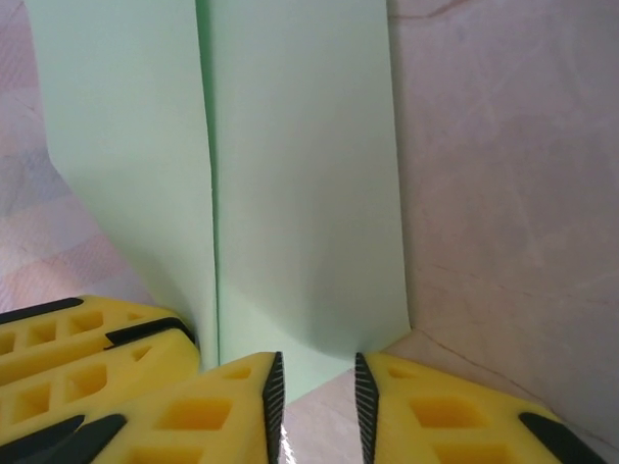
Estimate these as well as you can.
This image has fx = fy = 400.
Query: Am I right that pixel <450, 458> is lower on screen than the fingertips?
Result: yes
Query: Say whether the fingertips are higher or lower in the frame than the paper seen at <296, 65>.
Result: lower
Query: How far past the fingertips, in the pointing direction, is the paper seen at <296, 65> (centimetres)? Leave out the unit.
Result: 0.7
